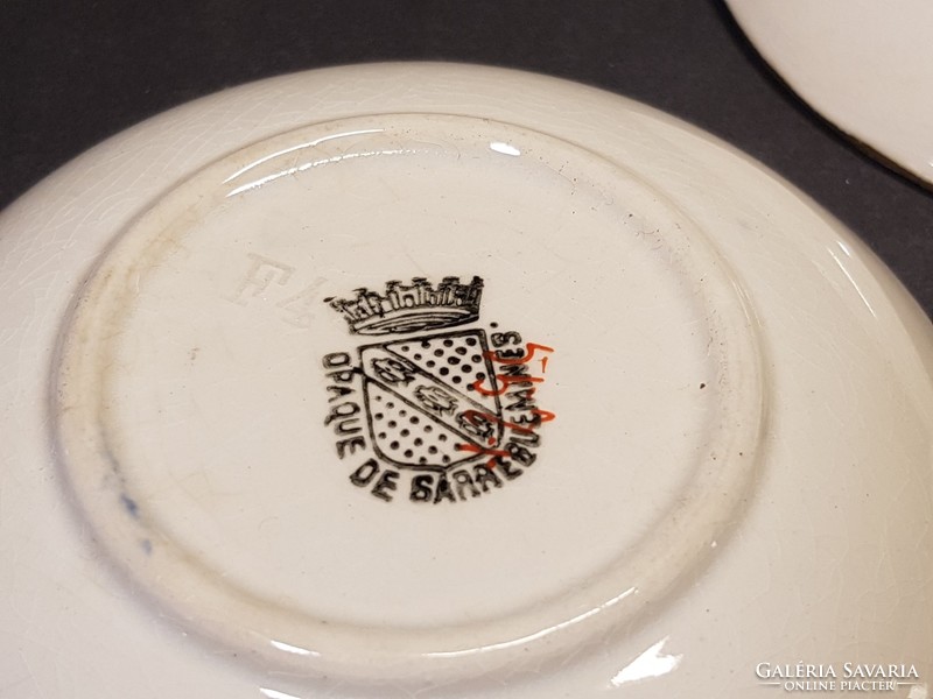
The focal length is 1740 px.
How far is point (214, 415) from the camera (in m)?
0.21
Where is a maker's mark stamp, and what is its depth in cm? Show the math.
Location: (433, 394)
Edges: (360, 289), (496, 487)
Size in pixels = sqrt((496 - 360)^2 + (487 - 289)^2) = 240 px
Physical size: about 3.0 cm
Distance from the camera = focal length * physical size / size in pixels = 1740 * 3.0 / 240 = 21.8 cm
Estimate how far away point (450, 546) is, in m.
0.20
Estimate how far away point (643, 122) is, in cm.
24.9
